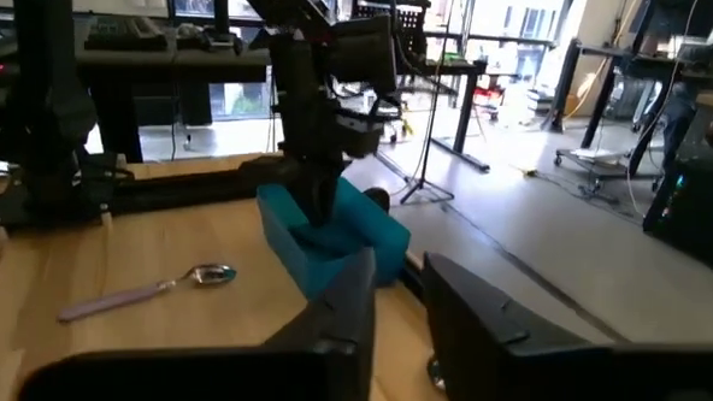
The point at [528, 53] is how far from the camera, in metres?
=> 4.458 m.
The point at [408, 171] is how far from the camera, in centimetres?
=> 300.2 cm.
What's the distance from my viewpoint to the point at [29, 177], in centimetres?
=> 48.7 cm.
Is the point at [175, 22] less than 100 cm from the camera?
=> No.
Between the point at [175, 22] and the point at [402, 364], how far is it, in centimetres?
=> 291.4 cm.
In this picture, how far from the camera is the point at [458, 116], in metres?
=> 3.700 m.
